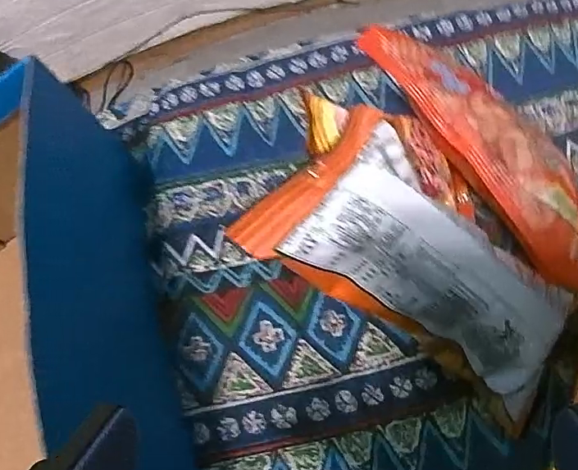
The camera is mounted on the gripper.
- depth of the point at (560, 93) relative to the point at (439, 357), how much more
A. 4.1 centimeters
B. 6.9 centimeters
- B
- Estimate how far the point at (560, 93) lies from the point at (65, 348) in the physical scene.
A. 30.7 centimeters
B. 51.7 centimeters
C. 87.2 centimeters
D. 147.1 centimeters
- A
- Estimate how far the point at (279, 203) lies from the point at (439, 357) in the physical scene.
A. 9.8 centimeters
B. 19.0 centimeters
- A
